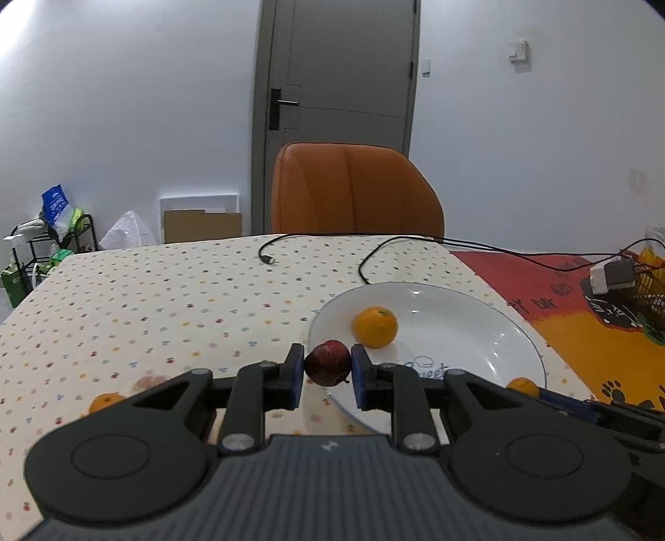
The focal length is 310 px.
est. distance the white plate @ (477, 328) to the point at (307, 307) - 18.7cm
est. distance the point at (149, 187) to the point at (475, 143) - 165.2cm
est. distance the point at (84, 178) to the point at (437, 317) - 193.3cm
est. distance the point at (137, 356) to the point at (435, 105) - 163.8cm
